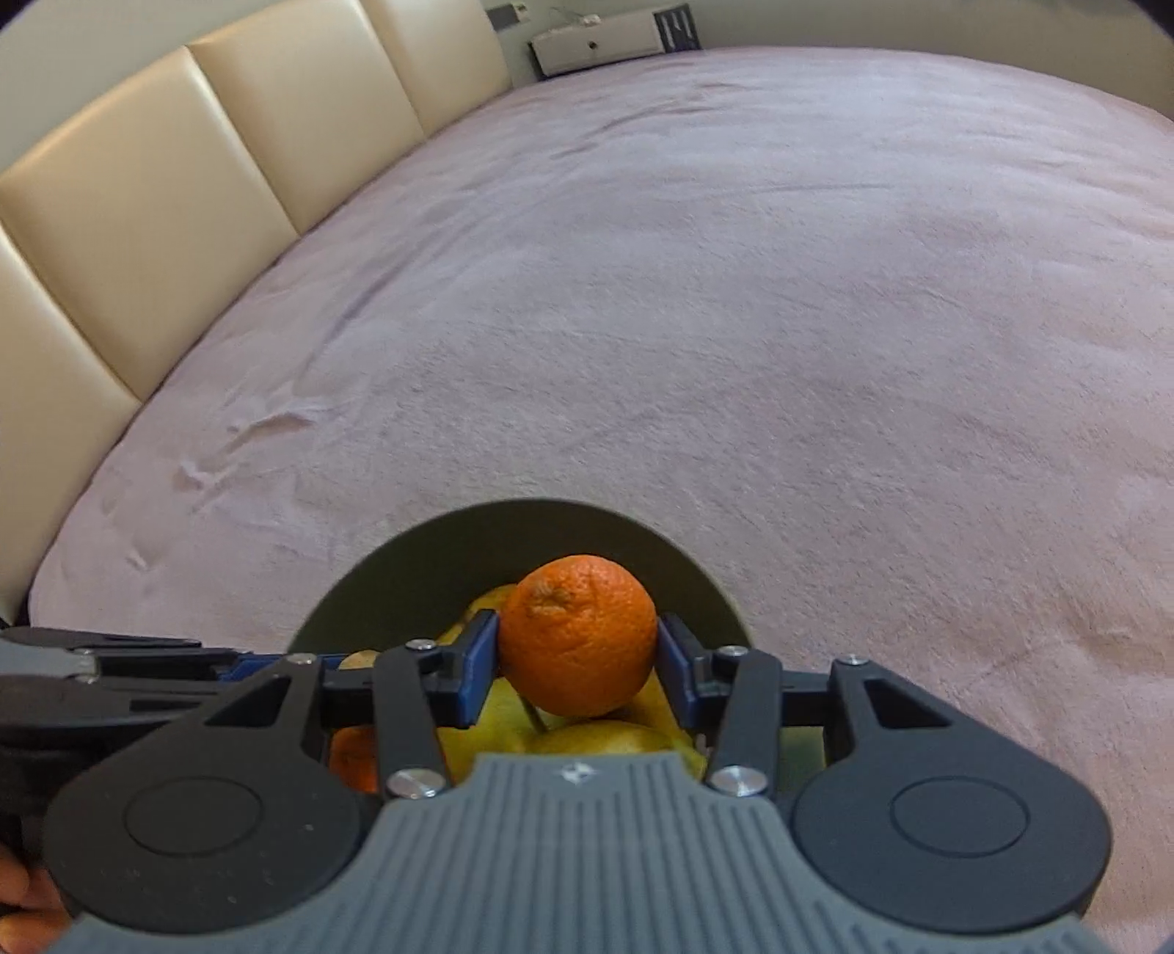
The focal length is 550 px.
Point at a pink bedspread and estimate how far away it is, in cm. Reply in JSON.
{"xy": [841, 319], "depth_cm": 32.7}
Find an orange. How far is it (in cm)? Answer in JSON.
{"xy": [577, 637], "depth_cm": 12.2}
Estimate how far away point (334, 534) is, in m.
0.35
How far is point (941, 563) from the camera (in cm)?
21.3
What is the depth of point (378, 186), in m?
0.98
